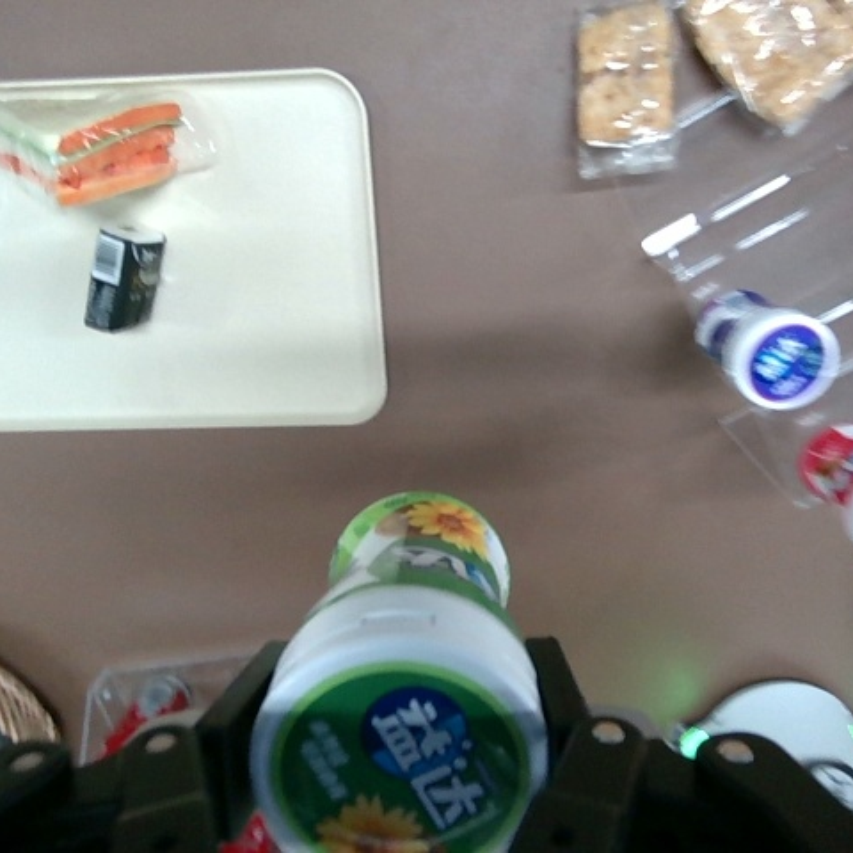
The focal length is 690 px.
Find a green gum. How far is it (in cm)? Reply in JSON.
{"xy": [404, 708], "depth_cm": 11.7}
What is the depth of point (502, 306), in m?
0.539
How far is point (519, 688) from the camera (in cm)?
12.0
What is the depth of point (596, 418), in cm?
56.8
